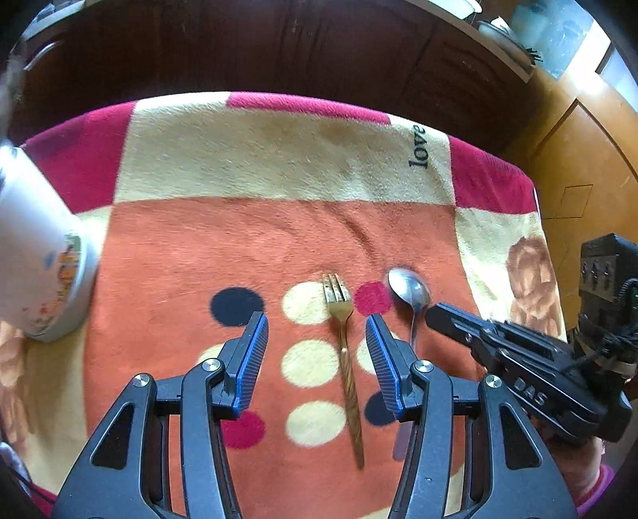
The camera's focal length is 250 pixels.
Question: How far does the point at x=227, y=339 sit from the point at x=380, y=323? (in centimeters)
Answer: 9.6 cm.

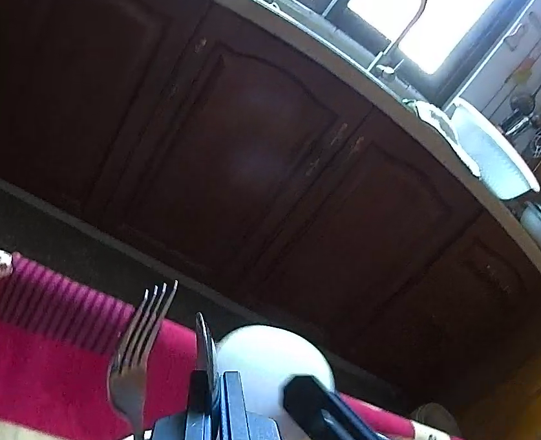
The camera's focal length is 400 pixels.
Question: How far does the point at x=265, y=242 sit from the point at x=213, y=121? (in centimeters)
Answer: 34.6 cm.

